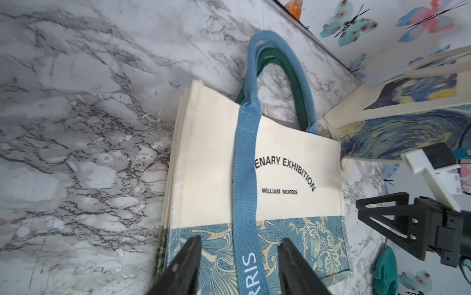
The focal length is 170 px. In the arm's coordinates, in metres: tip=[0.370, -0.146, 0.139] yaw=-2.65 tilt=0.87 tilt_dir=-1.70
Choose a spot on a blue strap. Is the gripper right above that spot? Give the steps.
Blue strap: at (249, 259)
Where the gripper would land: (187, 219)
Error right in the picture ≈ 0.076 m
Error up in the picture ≈ -0.050 m
Picture right, in the arm's axes = (cos(yaw), sin(yaw)) = (cos(-2.65), sin(-2.65)) = (-0.882, -0.472)
Picture up, in the arm's axes = (-sin(yaw), cos(yaw)) = (0.472, -0.882)
Move = error right × picture right + error up × picture up = 0.076 × (-0.882, -0.472) + (-0.050) × (0.472, -0.882) = (-0.091, 0.008) m
New position = tip + move = (0.370, -0.146) + (-0.091, 0.008) = (0.279, -0.138) m
Distance to move = √((-0.091)² + 0.008²) = 0.091 m
Lined up (within 0.02 m)? 0.091 ≥ 0.02, so no
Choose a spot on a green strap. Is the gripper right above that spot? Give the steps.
Green strap: at (272, 55)
Where the gripper would land: (187, 219)
Error right in the picture ≈ 0.148 m
Error up in the picture ≈ 0.252 m
Picture right, in the arm's axes = (cos(yaw), sin(yaw)) = (cos(-2.65), sin(-2.65)) = (-0.882, -0.472)
Picture up, in the arm's axes = (-sin(yaw), cos(yaw)) = (0.472, -0.882)
Move = error right × picture right + error up × picture up = 0.148 × (-0.882, -0.472) + 0.252 × (0.472, -0.882) = (-0.012, -0.292) m
New position = tip + move = (0.370, -0.146) + (-0.012, -0.292) = (0.358, -0.438) m
Distance to move = √((-0.012)² + (-0.292)²) = 0.292 m
Lined up (within 0.02 m)? 0.292 ≥ 0.02, so no
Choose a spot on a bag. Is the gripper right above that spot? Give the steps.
Bag: at (295, 166)
Where the gripper would land: (187, 219)
Error right in the picture ≈ 0.174 m
Error up in the picture ≈ 0.060 m
Picture right, in the arm's axes = (cos(yaw), sin(yaw)) = (cos(-2.65), sin(-2.65)) = (-0.882, -0.472)
Picture up, in the arm's axes = (-sin(yaw), cos(yaw)) = (0.472, -0.882)
Move = error right × picture right + error up × picture up = 0.174 × (-0.882, -0.472) + 0.060 × (0.472, -0.882) = (-0.125, -0.135) m
New position = tip + move = (0.370, -0.146) + (-0.125, -0.135) = (0.245, -0.281) m
Distance to move = √((-0.125)² + (-0.135)²) = 0.184 m
Lined up (within 0.02 m)? 0.184 ≥ 0.02, so no
